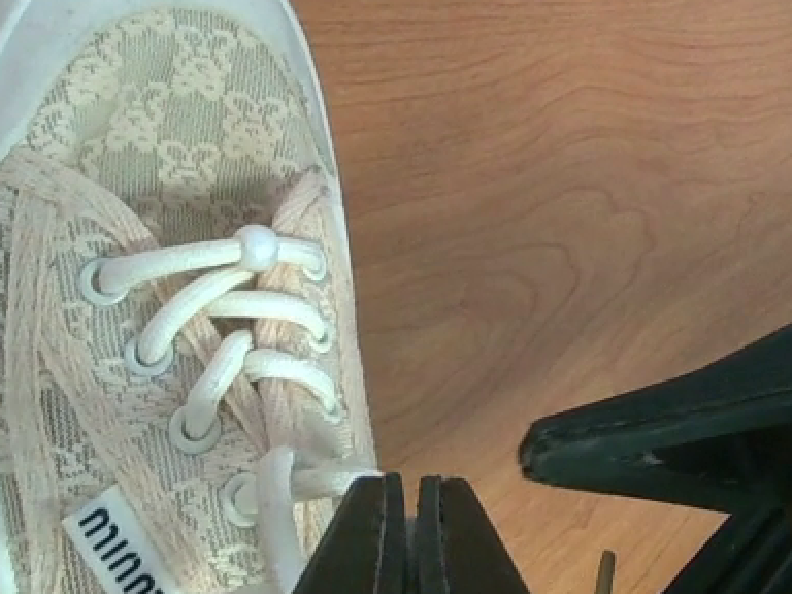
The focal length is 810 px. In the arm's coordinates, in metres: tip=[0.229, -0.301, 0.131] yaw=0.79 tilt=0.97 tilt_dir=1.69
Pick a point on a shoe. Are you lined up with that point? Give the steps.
Shoe: pixel (100, 269)
Spot straight below the gripper: (187, 507)
Offset right in the image ≈ -0.015 m
Offset up in the image ≈ 0.042 m
Image right, in the arm's axes = (cos(yaw), sin(yaw)) = (cos(0.79), sin(0.79)) = (0.704, 0.710)
Image up, in the arm's axes = (-sin(yaw), cos(yaw)) = (-0.710, 0.704)
Move = offset right · image right + offset up · image up = -0.015 · (0.704, 0.710) + 0.042 · (-0.710, 0.704) = (-0.040, 0.019) m
New position = tip + move = (0.229, -0.301) + (-0.040, 0.019) = (0.189, -0.282) m
Distance to move = √((-0.040)² + 0.019²) = 0.044 m
Lined up (within 0.02 m)? 0.044 ≥ 0.02, so no
